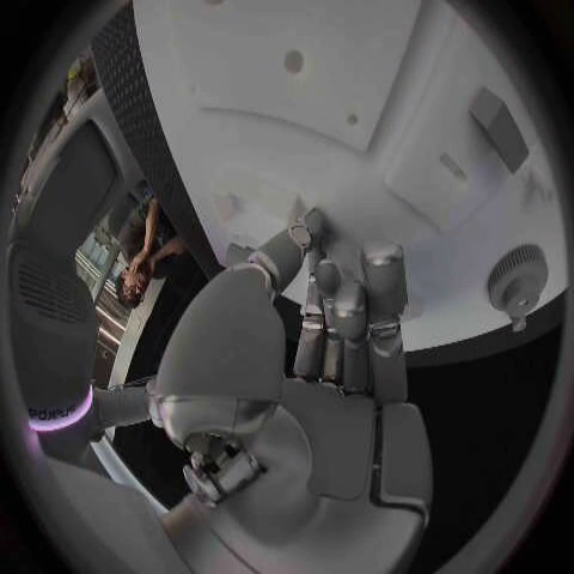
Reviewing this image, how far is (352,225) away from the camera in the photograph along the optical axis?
113 millimetres

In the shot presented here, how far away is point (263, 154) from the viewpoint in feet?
0.318

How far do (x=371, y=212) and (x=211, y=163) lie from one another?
0.434 ft

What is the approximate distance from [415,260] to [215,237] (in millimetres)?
236

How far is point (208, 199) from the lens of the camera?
6.08 inches

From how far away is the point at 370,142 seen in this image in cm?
6.5

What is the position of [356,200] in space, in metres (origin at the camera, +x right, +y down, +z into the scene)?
(0.045, -0.047, 0.096)

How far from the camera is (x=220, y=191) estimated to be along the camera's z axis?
0.110 meters

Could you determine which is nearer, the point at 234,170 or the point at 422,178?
the point at 422,178

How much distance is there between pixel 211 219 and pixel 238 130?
0.383 ft

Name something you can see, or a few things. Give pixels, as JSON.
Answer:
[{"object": "grey block", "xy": [498, 126]}]

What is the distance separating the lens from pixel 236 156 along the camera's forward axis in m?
0.104

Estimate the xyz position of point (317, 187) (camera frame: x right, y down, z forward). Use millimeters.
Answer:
(20, -56, 102)

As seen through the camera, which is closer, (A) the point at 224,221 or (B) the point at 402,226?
(B) the point at 402,226

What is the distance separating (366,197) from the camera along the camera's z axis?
0.091m

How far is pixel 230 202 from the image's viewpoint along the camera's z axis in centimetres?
13.2

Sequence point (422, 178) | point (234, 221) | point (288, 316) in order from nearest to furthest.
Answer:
point (422, 178), point (234, 221), point (288, 316)

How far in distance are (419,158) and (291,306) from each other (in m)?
0.299
